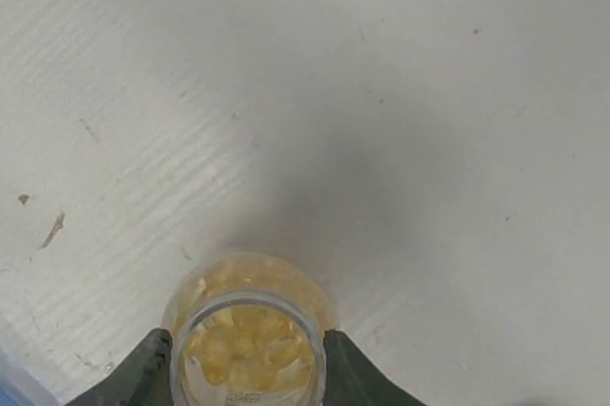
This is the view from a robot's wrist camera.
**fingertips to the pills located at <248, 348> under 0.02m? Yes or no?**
yes

